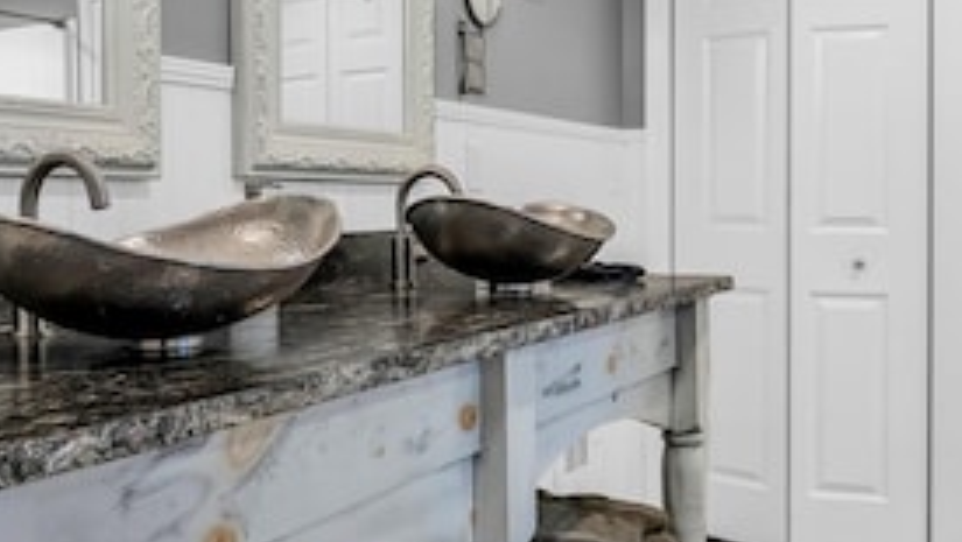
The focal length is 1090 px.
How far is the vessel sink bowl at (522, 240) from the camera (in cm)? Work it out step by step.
Edges: (405, 215), (611, 238)
Actual size ≈ 35.1 cm
Size in the image = sqrt((611 - 405)^2 + (238 - 215)^2) = 207 px
Distance from the camera = focal length * actual size / size in the image = 1090 * 35.1 / 207 = 184.8 cm
